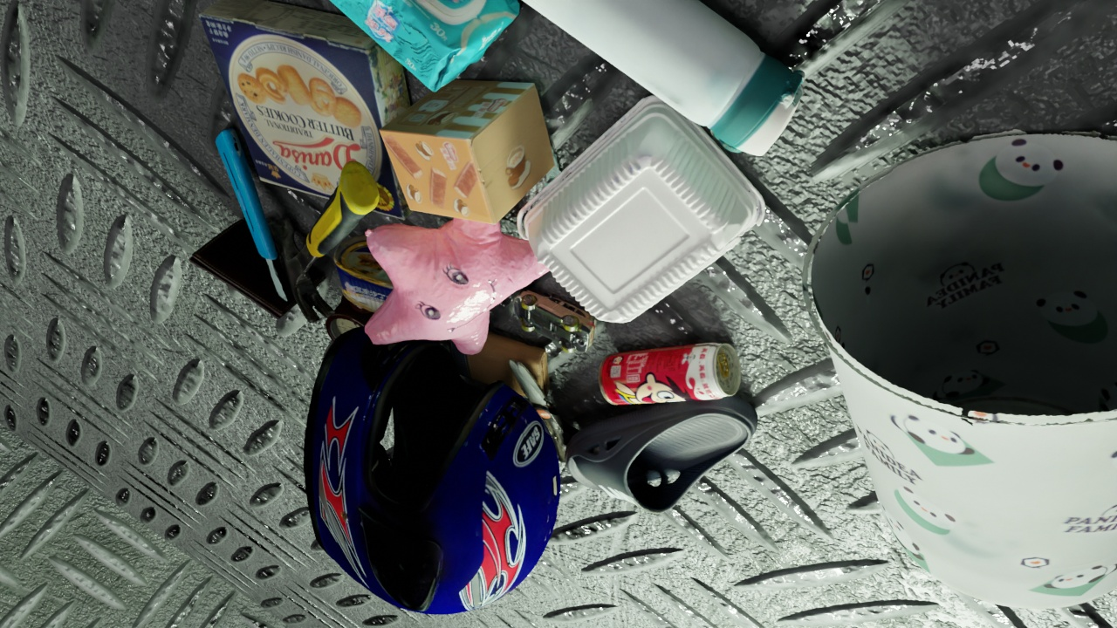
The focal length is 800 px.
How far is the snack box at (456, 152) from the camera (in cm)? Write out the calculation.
Opposite edges: (387, 152), (552, 152)
Physical size: about 13.5 cm
Size in the image = 552 - 387 = 165 px
Distance from the camera = focal length * physical size / size in the image = 800 * 13.5 / 165 = 65.5 cm
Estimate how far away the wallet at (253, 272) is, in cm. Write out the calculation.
Opposite edges: (210, 239), (332, 310)
Physical size: about 16.4 cm
Size in the image = sqrt((332 - 210)^2 + (310 - 239)^2) = 141 px
Distance from the camera = focal length * physical size / size in the image = 800 * 16.4 / 141 = 93.0 cm
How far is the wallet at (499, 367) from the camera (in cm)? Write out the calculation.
Opposite edges: (466, 356), (547, 381)
Physical size: about 9.6 cm
Size in the image = sqrt((547 - 466)^2 + (381 - 356)^2) = 85 px
Distance from the camera = focal length * physical size / size in the image = 800 * 9.6 / 85 = 90.4 cm
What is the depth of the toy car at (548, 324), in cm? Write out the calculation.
Opposite edges: (510, 303), (592, 339)
Physical size: about 9.1 cm
Size in the image = sqrt((592 - 510)^2 + (339 - 303)^2) = 90 px
Distance from the camera = focal length * physical size / size in the image = 800 * 9.1 / 90 = 80.9 cm
